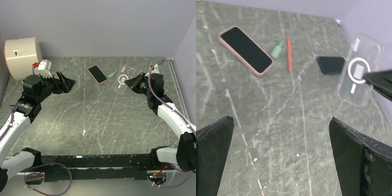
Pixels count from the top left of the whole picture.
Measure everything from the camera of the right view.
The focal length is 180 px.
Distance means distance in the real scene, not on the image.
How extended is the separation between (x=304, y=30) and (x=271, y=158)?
48.5 cm

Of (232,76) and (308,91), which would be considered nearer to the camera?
(232,76)

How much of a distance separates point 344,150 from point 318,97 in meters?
0.462

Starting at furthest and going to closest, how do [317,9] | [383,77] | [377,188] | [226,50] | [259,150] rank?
[317,9], [226,50], [259,150], [383,77], [377,188]

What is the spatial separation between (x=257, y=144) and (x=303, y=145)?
13.0 cm

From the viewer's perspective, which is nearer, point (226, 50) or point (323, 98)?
point (226, 50)

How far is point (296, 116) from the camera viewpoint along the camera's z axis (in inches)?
19.33

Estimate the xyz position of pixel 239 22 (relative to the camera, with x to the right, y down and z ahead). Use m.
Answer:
(-0.163, -0.222, 0.516)

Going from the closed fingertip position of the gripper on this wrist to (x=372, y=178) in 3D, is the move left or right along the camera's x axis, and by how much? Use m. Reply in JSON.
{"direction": "right", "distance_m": 0.044}

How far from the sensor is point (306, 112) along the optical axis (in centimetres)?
51.7

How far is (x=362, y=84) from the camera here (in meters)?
0.392

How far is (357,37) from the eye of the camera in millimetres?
378

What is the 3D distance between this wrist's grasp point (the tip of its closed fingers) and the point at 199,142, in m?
0.070

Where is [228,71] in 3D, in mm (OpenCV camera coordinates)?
(-164, -67, 435)

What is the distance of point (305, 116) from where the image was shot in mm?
508

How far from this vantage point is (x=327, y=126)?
21.19 inches

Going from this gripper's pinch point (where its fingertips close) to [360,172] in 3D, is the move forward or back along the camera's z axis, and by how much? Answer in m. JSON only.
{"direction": "back", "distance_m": 0.063}

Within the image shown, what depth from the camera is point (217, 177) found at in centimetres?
11.4

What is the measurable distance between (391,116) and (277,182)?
612 millimetres

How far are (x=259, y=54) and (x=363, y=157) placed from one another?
1.490 feet

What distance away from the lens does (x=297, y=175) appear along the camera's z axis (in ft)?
1.384

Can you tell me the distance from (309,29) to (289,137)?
1.471 ft

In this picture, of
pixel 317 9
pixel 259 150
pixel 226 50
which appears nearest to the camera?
pixel 259 150

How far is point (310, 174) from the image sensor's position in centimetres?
44.1

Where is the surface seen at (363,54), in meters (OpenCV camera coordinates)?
(0.150, -0.095, 0.388)

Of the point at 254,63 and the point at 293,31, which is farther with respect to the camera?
the point at 293,31

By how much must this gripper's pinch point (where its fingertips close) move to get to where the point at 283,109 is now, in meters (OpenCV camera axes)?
(-0.019, 0.013, 0.327)
